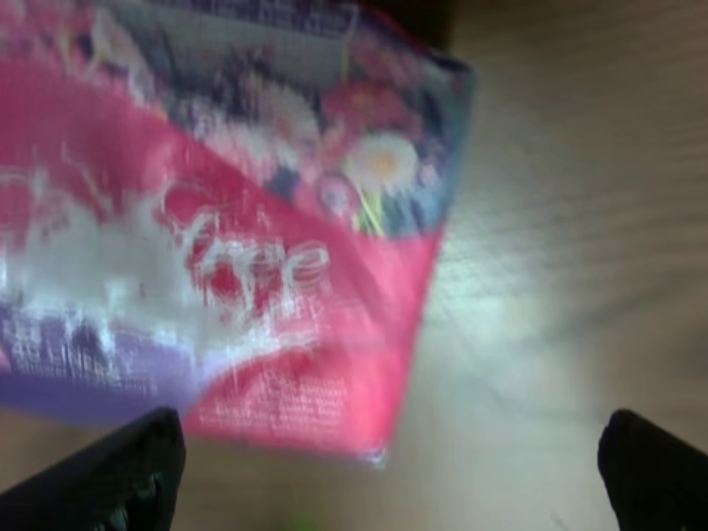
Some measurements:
Taking depth into account, the spot at pixel (x=21, y=416) and the spot at pixel (x=382, y=475) are 0.168m apart.
The offset in depth of the spot at pixel (x=491, y=369) relative to the spot at pixel (x=453, y=24) is 0.061m.
Seen from the camera, the spot at pixel (x=382, y=475) lies at a depth of 0.231m.
Depth-wise, the spot at pixel (x=522, y=416) exceeds the spot at pixel (x=549, y=263) by 0.039m.
Measured from the camera, the spot at pixel (x=21, y=416) is 0.227m away.
